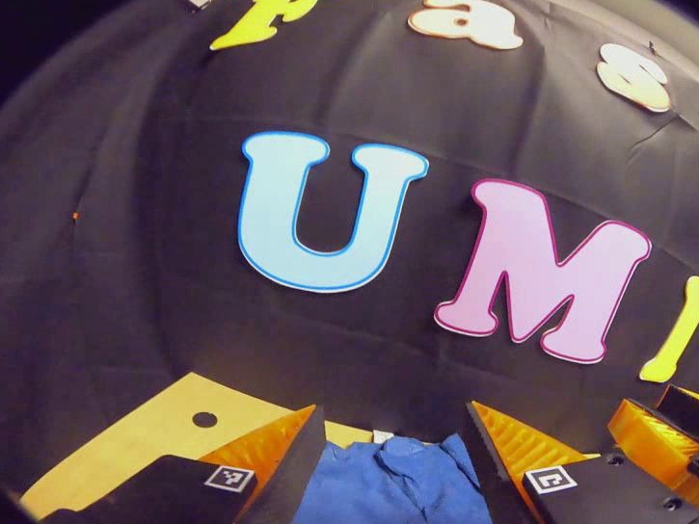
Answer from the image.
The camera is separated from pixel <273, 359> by 25 inches.
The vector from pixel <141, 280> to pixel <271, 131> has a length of 20 inches.
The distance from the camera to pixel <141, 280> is 26 inches.
